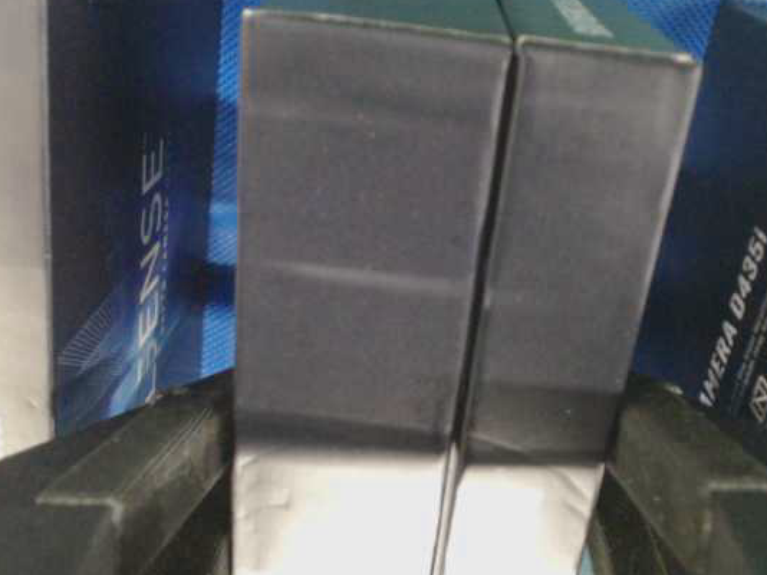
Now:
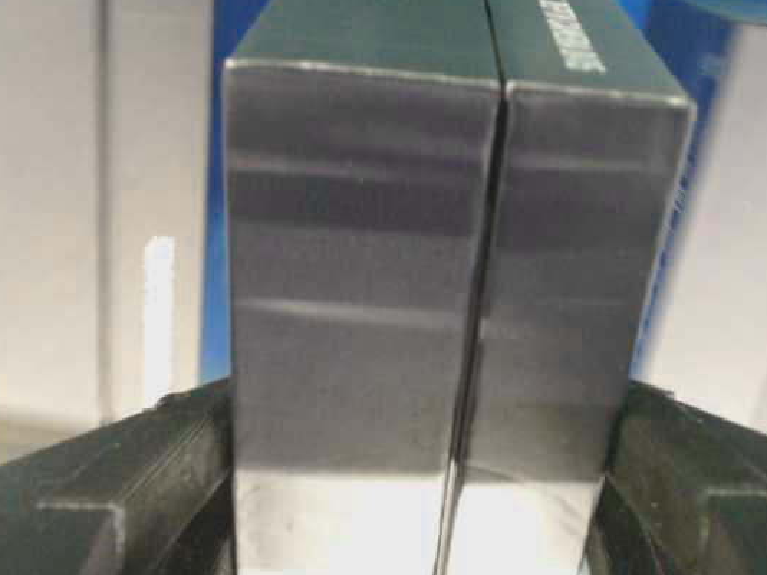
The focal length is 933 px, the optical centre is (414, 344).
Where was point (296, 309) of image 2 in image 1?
moved
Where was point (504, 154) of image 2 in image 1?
moved
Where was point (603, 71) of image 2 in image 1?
moved
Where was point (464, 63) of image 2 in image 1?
moved
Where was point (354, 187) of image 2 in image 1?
moved
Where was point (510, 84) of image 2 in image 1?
moved
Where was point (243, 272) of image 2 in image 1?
moved
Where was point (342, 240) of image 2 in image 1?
moved
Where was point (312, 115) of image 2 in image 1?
moved
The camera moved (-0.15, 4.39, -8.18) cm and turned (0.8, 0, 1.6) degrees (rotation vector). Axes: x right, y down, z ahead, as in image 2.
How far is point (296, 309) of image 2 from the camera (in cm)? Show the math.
Same point in image 1: it moved, so can't triangulate
Depth: about 11.1 cm
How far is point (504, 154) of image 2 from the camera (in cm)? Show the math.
Same point in image 1: it moved, so can't triangulate
Depth: about 10.1 cm
